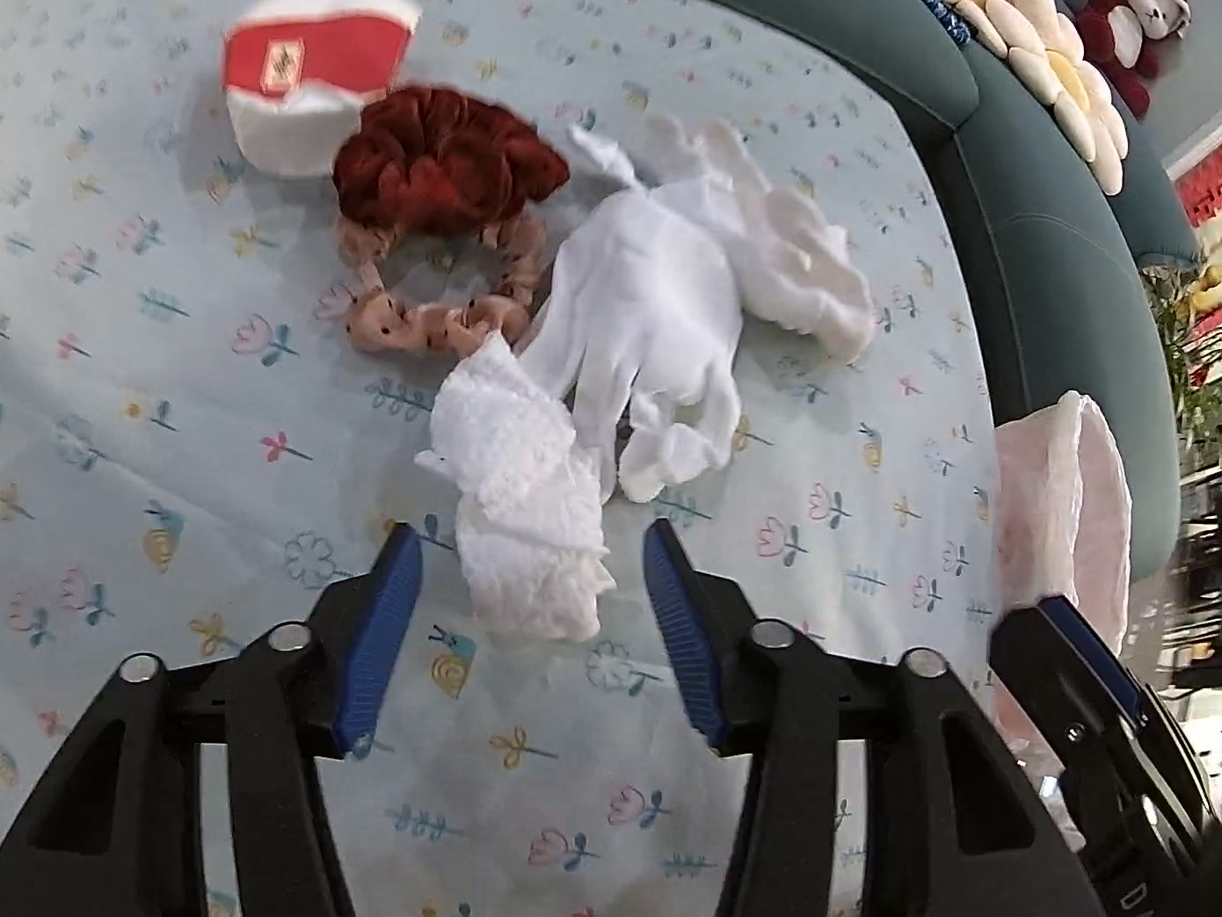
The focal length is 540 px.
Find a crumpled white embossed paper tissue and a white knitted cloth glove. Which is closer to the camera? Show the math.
Crumpled white embossed paper tissue: pixel (529, 514), depth ≈ 13.3 cm
White knitted cloth glove: pixel (652, 321), depth ≈ 16.3 cm
Compare the depths: 13.3 < 16.3
Answer: crumpled white embossed paper tissue
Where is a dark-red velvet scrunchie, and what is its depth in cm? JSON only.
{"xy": [450, 163], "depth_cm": 15.0}
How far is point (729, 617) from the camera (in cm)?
8.5
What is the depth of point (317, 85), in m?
0.165
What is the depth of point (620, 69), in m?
0.243
